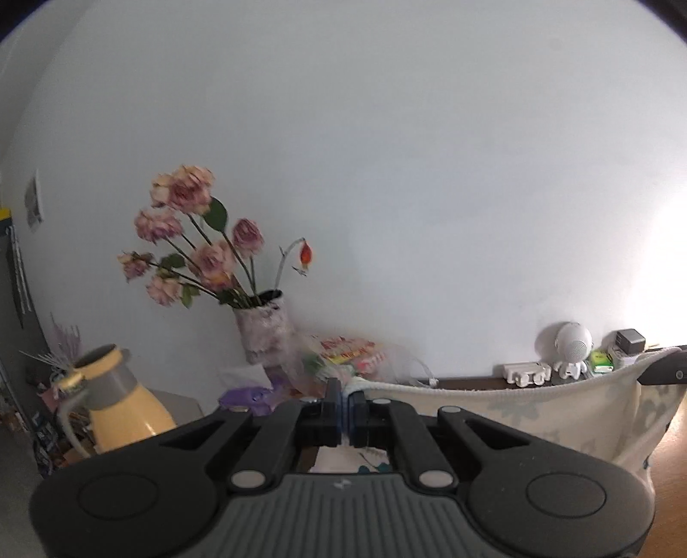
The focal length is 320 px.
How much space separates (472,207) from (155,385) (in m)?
1.35

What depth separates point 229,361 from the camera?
0.91 m

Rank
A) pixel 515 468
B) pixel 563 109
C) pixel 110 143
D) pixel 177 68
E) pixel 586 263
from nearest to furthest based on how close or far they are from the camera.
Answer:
pixel 515 468 < pixel 563 109 < pixel 586 263 < pixel 177 68 < pixel 110 143

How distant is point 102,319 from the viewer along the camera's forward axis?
117.3 centimetres

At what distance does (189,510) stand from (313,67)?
2.306 feet

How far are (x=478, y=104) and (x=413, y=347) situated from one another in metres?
0.51

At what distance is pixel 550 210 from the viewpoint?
47.5 centimetres

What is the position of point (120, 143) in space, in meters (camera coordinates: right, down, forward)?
(-0.738, -0.544, 0.745)

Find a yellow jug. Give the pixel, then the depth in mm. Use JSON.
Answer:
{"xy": [116, 408], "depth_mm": 326}

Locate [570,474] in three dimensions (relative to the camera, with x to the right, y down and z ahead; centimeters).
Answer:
(5.1, 3.7, 5.1)

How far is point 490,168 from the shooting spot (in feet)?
1.60

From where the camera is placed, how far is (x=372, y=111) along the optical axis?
0.52 metres

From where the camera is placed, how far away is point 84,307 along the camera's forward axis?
122.7 cm

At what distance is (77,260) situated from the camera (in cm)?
109.9

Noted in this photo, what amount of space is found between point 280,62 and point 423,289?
22.72 inches

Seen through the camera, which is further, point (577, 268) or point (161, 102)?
point (161, 102)

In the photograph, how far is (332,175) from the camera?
0.59 m
